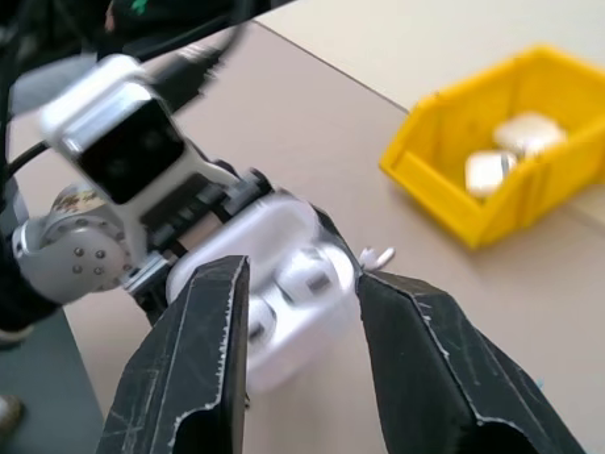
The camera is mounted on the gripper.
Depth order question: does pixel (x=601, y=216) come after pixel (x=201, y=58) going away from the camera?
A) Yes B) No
A)
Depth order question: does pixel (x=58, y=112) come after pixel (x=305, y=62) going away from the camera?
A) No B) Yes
A)
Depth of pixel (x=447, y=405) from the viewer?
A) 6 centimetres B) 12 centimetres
A)
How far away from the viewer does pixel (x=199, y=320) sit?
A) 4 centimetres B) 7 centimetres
B)
